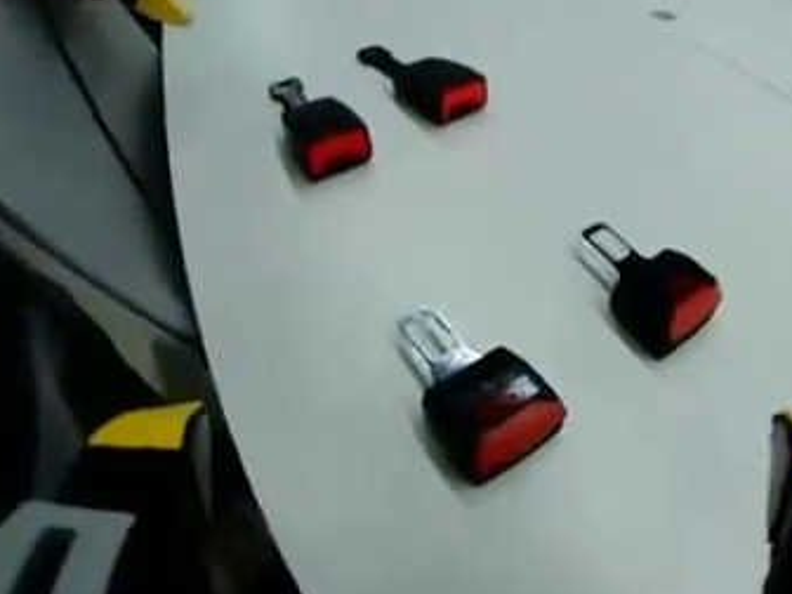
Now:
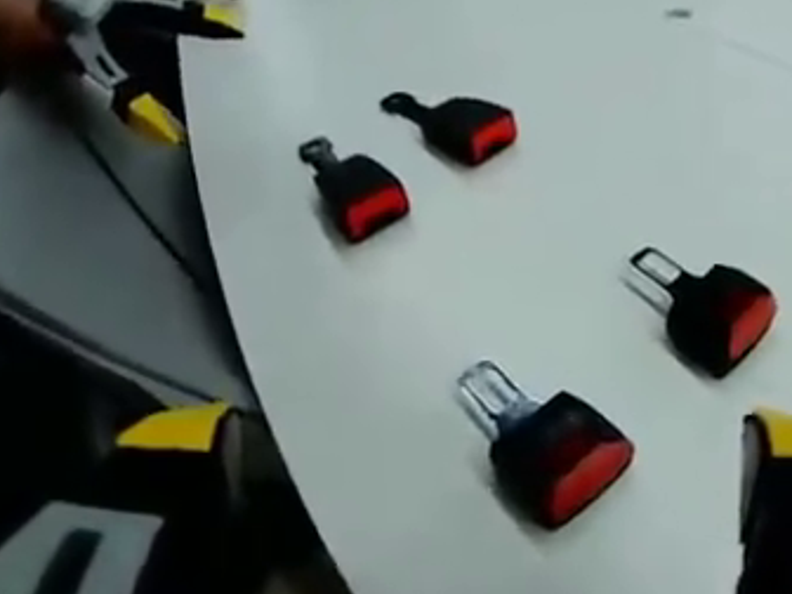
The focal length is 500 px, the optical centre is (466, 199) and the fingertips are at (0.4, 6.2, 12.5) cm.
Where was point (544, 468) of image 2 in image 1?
[475, 421]
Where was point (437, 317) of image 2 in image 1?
[386, 264]
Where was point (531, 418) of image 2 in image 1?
[467, 369]
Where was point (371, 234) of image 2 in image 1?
[330, 175]
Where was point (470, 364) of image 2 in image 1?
[412, 310]
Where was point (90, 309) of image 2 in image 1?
[45, 207]
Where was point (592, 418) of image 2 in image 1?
[529, 376]
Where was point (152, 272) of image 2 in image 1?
[108, 185]
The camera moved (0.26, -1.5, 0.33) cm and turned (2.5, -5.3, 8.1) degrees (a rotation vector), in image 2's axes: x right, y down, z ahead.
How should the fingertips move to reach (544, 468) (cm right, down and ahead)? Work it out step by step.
In image 1: (475, 421)
Lens distortion: too large to triangulate
Depth by eye ≈ 17.8 cm
Right of the camera ≈ 3.1 cm
Down from the camera ≈ 10.8 cm
Offset = (right, down, depth) - fingertips = (3.1, 10.8, 17.8) - (0.4, 6.2, 12.5) = (2.7, 4.6, 5.3) cm
If I closed now, would that point be between the fingertips? no
